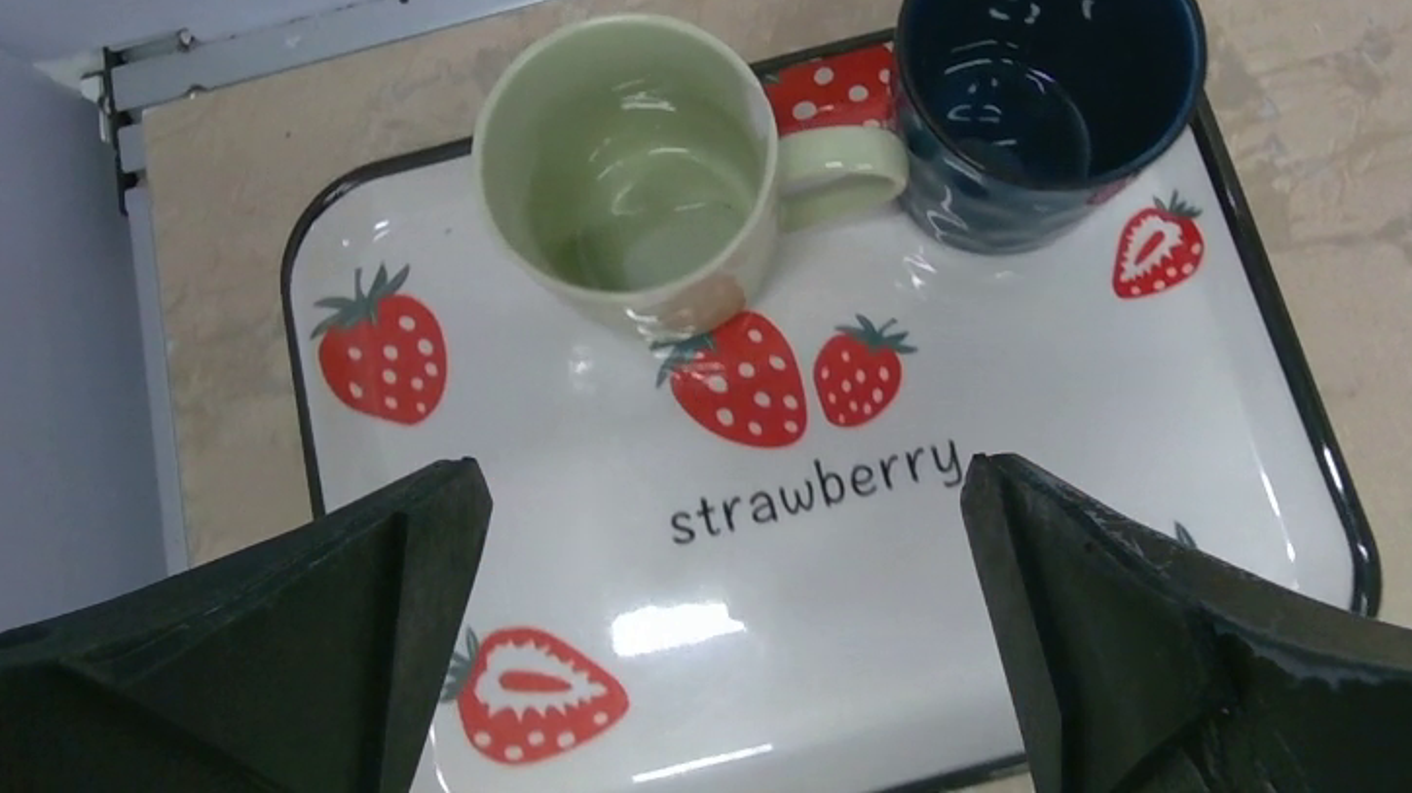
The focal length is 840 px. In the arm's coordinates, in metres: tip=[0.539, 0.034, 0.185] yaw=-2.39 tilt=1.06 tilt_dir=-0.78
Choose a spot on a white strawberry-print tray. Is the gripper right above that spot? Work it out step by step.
White strawberry-print tray: at (727, 641)
Spot straight below the gripper: (779, 503)
Offset right in the image ≈ -0.019 m
Offset up in the image ≈ -0.048 m
Image right, in the arm's axes = (cos(yaw), sin(yaw)) = (cos(-2.39), sin(-2.39)) = (-0.731, -0.683)
Image up, in the arm's axes = (-sin(yaw), cos(yaw)) = (0.683, -0.731)
Move = offset right × image right + offset up × image up = -0.019 × (-0.731, -0.683) + (-0.048) × (0.683, -0.731) = (-0.019, 0.048) m
Goal = tip + move = (0.539, 0.034) + (-0.019, 0.048) = (0.520, 0.082) m
Distance to move = √((-0.019)² + 0.048²) = 0.052 m
Lined up (within 0.02 m)? 0.052 ≥ 0.02, so no
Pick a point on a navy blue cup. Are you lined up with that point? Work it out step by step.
Navy blue cup: at (1048, 47)
Spot straight below the gripper: (779, 503)
Offset right in the image ≈ 0.099 m
Offset up in the image ≈ 0.160 m
Image right, in the arm's axes = (cos(yaw), sin(yaw)) = (cos(-2.39), sin(-2.39)) = (-0.731, -0.683)
Image up, in the arm's axes = (-sin(yaw), cos(yaw)) = (0.683, -0.731)
Move = offset right × image right + offset up × image up = 0.099 × (-0.731, -0.683) + 0.160 × (0.683, -0.731) = (0.037, -0.185) m
Goal = tip + move = (0.539, 0.034) + (0.037, -0.185) = (0.576, -0.151) m
Distance to move = √(0.037² + (-0.185)²) = 0.189 m
Lined up (within 0.02 m)? 0.189 ≥ 0.02, so no
